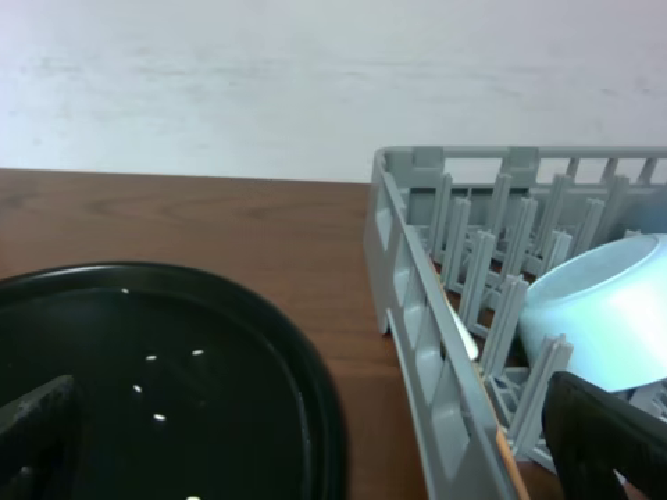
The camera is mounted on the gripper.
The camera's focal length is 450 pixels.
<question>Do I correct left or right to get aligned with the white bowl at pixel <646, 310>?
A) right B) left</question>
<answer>A</answer>
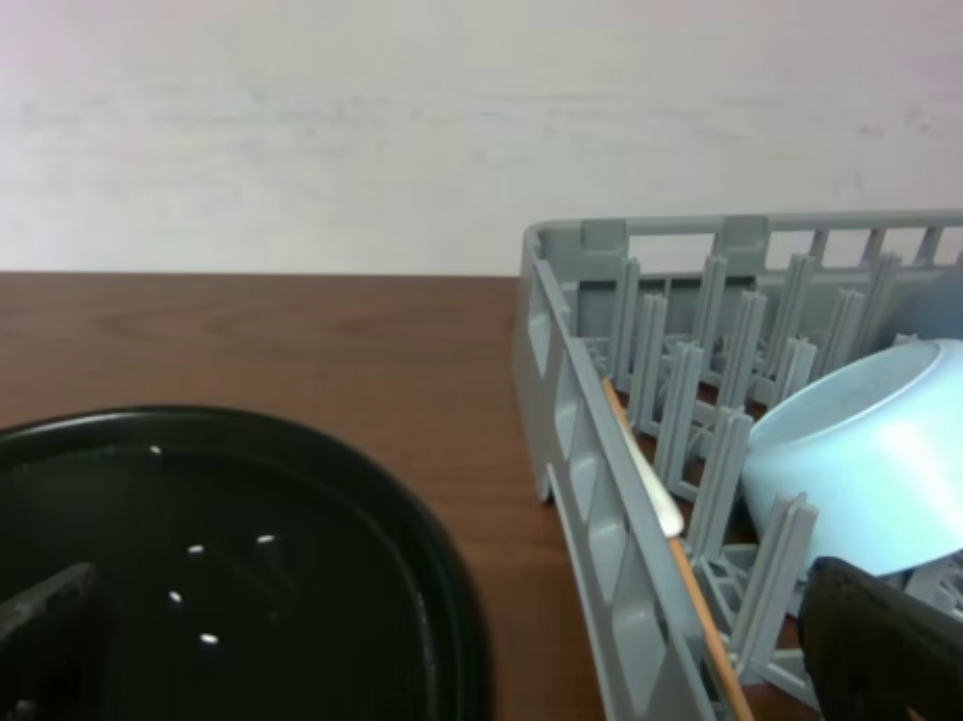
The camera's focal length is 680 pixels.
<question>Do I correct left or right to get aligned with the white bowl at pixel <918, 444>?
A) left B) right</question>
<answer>B</answer>
